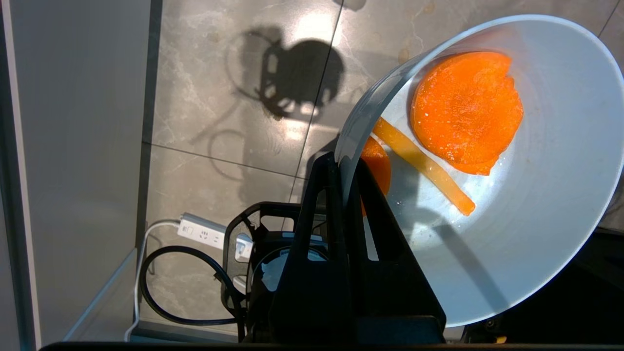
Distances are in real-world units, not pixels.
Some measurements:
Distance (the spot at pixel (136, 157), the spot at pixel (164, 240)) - 32.1 cm.
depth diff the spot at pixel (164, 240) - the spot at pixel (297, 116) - 12.6 cm.
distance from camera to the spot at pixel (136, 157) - 67.9 cm.
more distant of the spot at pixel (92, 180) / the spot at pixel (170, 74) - The spot at pixel (170, 74).
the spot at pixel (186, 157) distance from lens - 81.1 cm.
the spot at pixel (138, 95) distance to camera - 62.0 cm.
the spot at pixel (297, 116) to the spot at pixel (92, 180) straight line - 44.6 cm.
